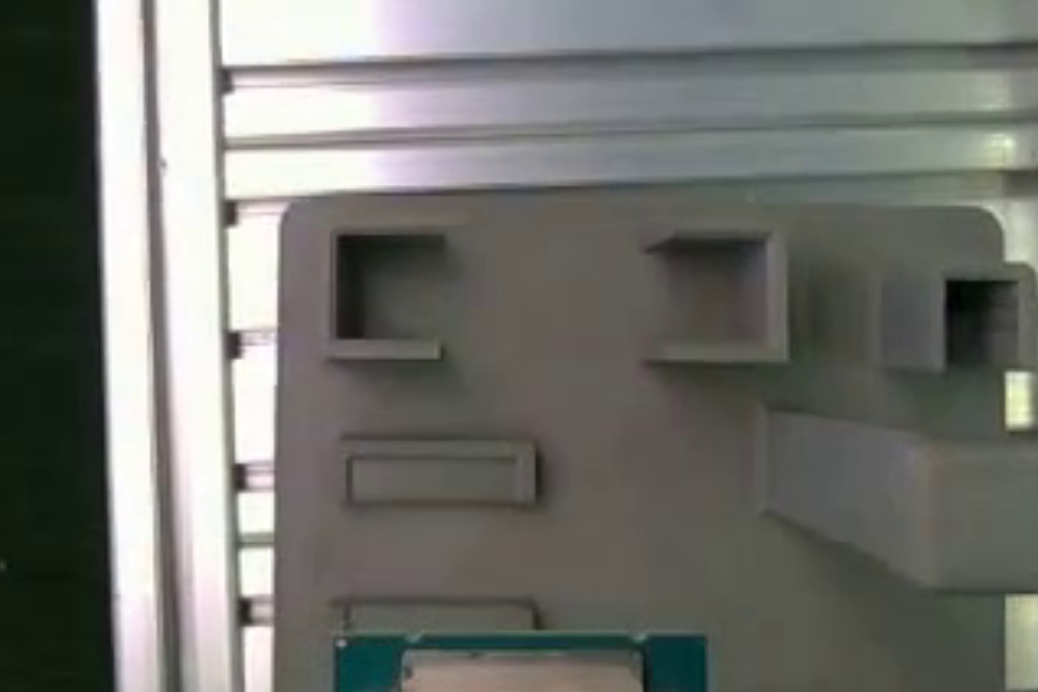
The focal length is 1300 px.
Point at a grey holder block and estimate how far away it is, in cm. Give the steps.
Location: (954, 510)
Endpoints: (899, 575), (915, 432)
Size in the image = √((915 − 899)² + (575 − 432)²) = 144 px
Real size ≈ 2.8 cm
Distance = focal length × real size ÷ size in the image = 1300 × 2.8 ÷ 144 = 25.3 cm
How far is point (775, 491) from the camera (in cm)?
37.1
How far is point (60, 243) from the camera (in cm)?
121.4
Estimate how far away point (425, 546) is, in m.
0.38
